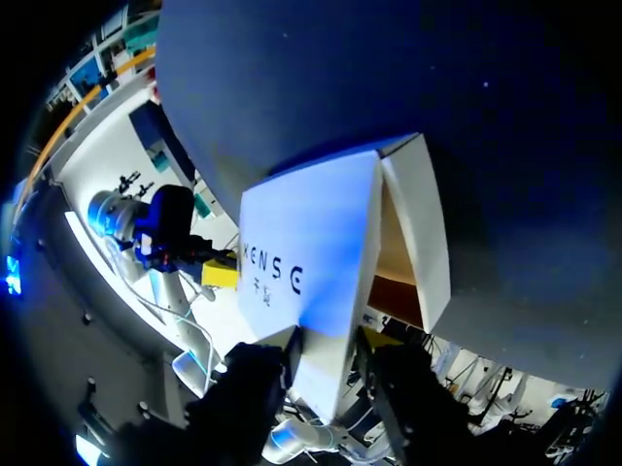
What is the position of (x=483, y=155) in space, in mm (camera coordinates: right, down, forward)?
(75, -44, 67)

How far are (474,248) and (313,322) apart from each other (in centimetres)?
11.3

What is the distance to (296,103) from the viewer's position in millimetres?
122

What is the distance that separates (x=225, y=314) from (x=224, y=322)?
162 mm

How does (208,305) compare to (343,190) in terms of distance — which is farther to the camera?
(208,305)

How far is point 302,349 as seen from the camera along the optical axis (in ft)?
0.383

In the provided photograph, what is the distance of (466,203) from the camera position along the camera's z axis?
0.093 metres

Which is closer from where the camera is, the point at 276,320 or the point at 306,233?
the point at 306,233

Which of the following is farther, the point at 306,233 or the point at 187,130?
the point at 187,130

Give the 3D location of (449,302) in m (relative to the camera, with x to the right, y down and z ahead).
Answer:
(0.117, 0.051, 0.162)

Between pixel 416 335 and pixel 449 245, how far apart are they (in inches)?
58.70

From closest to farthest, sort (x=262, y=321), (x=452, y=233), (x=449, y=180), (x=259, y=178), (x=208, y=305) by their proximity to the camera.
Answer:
(x=449, y=180) < (x=452, y=233) < (x=262, y=321) < (x=259, y=178) < (x=208, y=305)

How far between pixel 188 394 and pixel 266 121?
452.1 centimetres

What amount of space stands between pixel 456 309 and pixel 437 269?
8.1 centimetres

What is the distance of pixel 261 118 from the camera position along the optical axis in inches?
6.31

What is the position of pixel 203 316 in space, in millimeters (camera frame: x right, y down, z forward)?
(-1947, 1078, 2722)

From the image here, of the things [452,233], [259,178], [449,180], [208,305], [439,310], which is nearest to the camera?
[449,180]

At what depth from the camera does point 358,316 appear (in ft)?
0.320

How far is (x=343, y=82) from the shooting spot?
0.286 feet

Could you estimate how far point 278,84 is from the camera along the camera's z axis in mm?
115

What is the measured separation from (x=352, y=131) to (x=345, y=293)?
0.098 m

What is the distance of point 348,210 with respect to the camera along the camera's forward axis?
0.094 metres

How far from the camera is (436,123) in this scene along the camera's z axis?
7.4 cm
